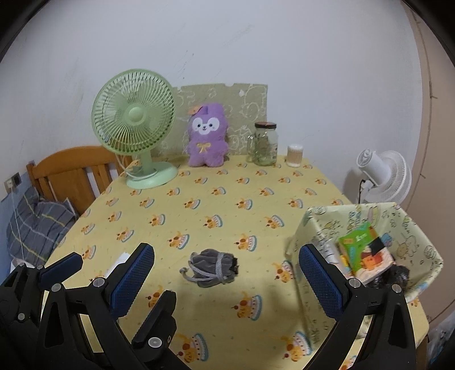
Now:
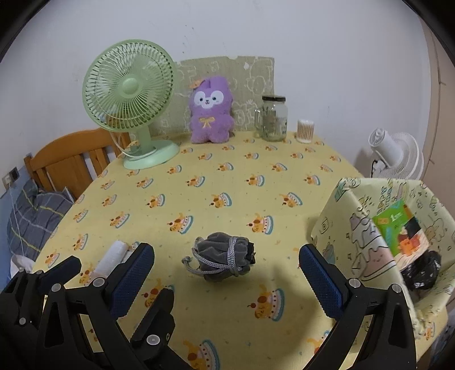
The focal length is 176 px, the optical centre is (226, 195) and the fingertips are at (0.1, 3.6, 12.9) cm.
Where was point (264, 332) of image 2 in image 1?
[245, 329]
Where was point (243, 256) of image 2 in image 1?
[228, 268]
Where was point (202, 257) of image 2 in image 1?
[196, 268]
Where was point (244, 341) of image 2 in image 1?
[228, 335]
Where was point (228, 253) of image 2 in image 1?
[216, 265]
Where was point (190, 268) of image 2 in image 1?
[186, 276]
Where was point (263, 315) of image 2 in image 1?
[244, 315]
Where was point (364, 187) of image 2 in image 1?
[330, 214]
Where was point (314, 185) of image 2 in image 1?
[297, 208]
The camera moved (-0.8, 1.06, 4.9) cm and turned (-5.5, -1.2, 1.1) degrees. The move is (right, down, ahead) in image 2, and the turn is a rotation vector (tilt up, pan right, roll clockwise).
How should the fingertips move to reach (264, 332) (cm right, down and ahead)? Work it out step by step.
In image 1: (245, 329)
Lens distortion: significant, but it mostly cancels in the depth
Corrected for the turn = (245, 329) rotated by (5.5, 1.2, -1.1) degrees = (250, 304)
Disparity in y = 304 - 332 = -28 px
Pixels from centre = 304 - 195 = 109 px
Depth = (focal length * move down - pixels from centre * move ahead) / disparity = (176 * 1.06 - 109 * 4.9) / (-28) = (186.56 - 534.1) / (-28) = -347.54 / (-28) = 12.4 cm
Right of the camera ≈ 3.6 cm
Down from the camera ≈ 12.9 cm
From the fingertips = (right, down, depth) - fingertips = (3.6, 12.9, 12.4) - (0.1, 3.6, 12.9) = (3.5, 9.3, -0.5) cm
Is that point where the fingertips would close? no
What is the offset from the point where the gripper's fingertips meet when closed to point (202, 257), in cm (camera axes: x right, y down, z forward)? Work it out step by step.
In image 1: (196, 268)
Lens distortion: small
Corrected for the turn = (196, 268) rotated by (5.5, 1.2, -1.1) degrees = (202, 249)
Disparity in y = 249 - 257 = -8 px, too small to triangulate
Depth ≈ 16.9 cm
Right of the camera ≈ -2.4 cm
Down from the camera ≈ 6.3 cm
From the fingertips = (right, down, depth) - fingertips = (-2.4, 6.3, 16.9) - (0.1, 3.6, 12.9) = (-2.5, 2.7, 4.0) cm
Is that point where the fingertips would close? no
